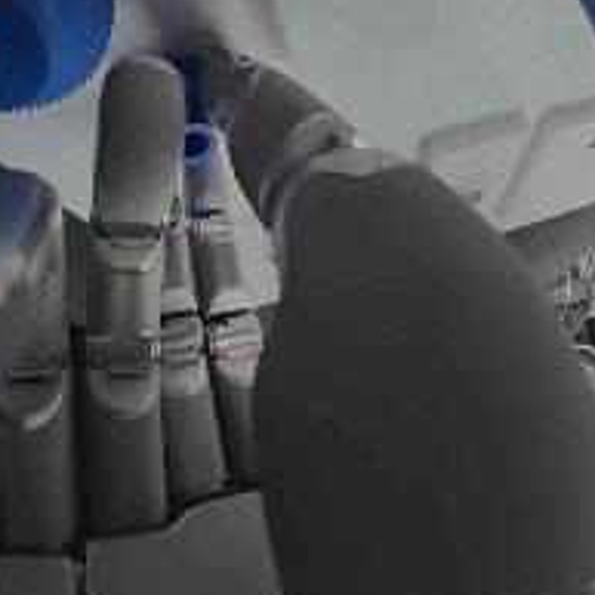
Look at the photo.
**Question:** Compute the depth of point [356, 66] in camera coordinates.
[a] 22.4 centimeters
[b] 77.0 centimeters
[c] 12.1 centimeters
[d] 41.5 centimeters
**Answer:** c

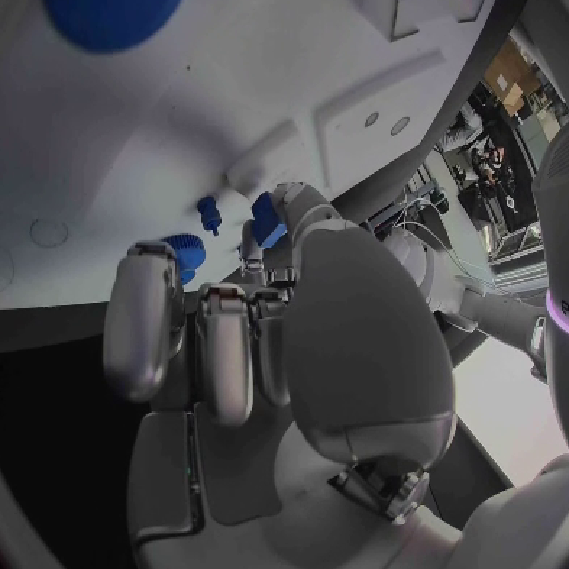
**Question:** Compute the depth of point [245, 167] in camera coordinates.
[a] 6.0 centimeters
[b] 10.9 centimeters
[c] 3.3 centimeters
[d] 1.8 centimeters
**Answer:** b

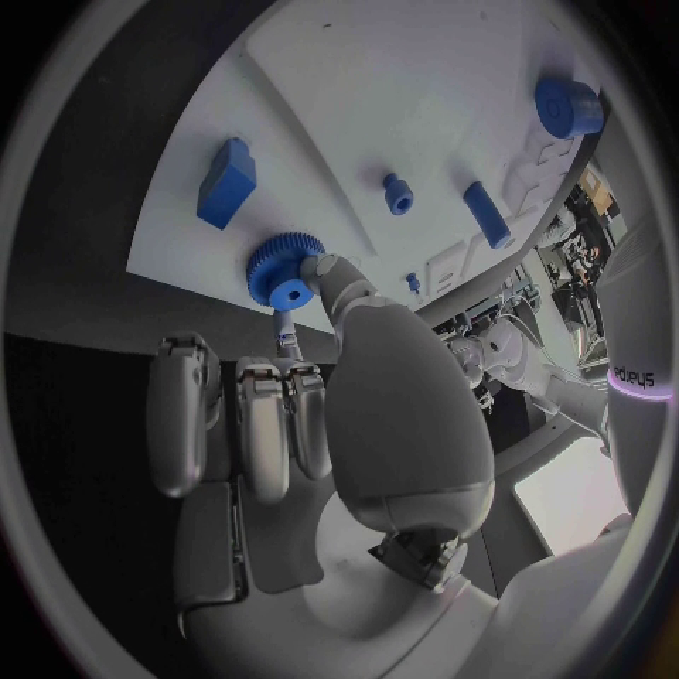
**Question:** Compute the depth of the gear at [289, 273] in camera coordinates.
[a] 44.6 centimeters
[b] 22.8 centimeters
[c] 11.7 centimeters
[d] 87.3 centimeters
**Answer:** c

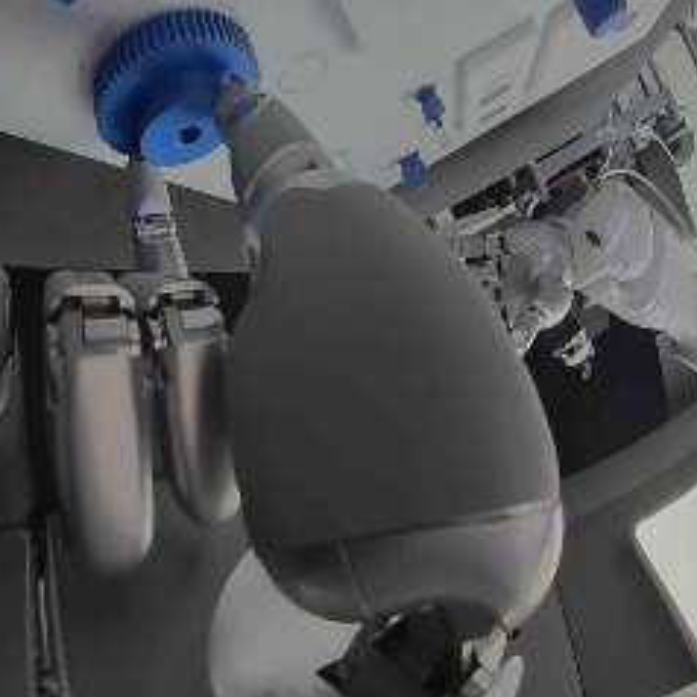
**Question:** Compute the depth of point [10, 153] in camera coordinates.
[a] 10.7 centimeters
[b] 5.3 centimeters
**Answer:** a

